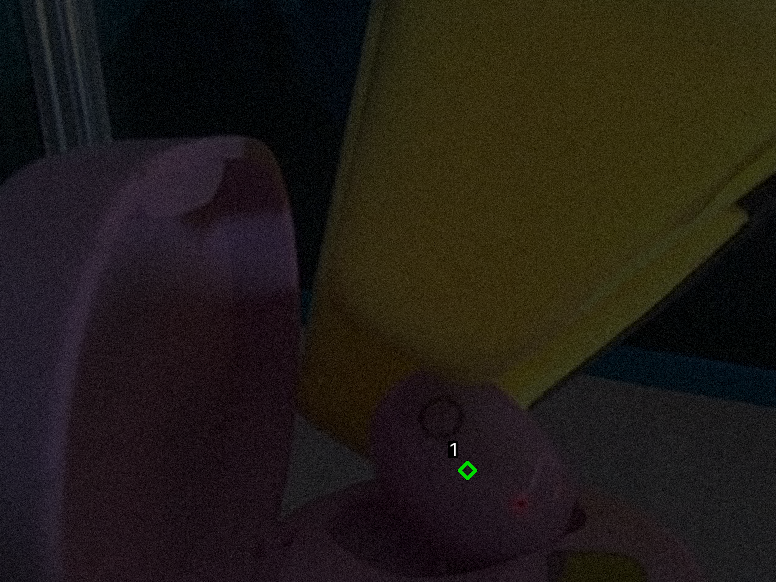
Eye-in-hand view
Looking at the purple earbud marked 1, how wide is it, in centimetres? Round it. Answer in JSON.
{"estimate_cm": 2}
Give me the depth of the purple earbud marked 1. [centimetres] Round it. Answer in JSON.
{"estimate_cm": 8}
